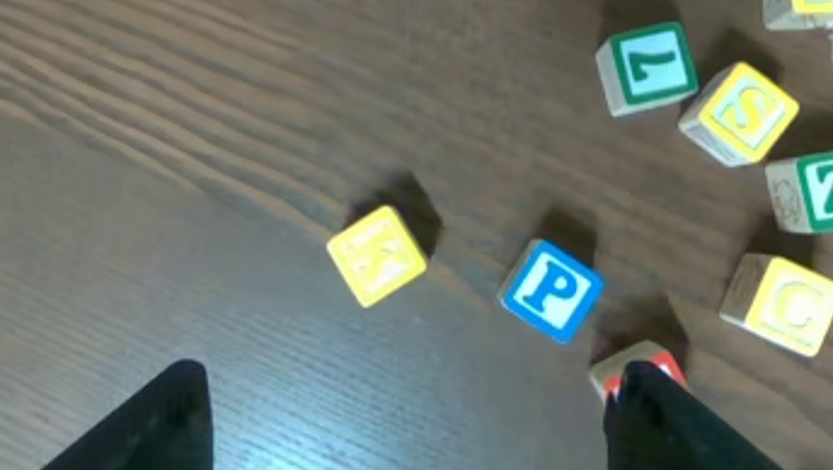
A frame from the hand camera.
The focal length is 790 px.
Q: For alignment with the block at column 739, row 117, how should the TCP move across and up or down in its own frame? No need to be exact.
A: right: 0.13 metres, down: 0.06 metres
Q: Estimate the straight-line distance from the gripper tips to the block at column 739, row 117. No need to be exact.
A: ~0.26 metres
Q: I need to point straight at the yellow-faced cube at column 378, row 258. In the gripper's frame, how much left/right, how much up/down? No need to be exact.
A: left: 0.01 metres, down: 0.11 metres
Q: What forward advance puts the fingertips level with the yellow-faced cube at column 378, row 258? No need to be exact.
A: ~0.19 metres
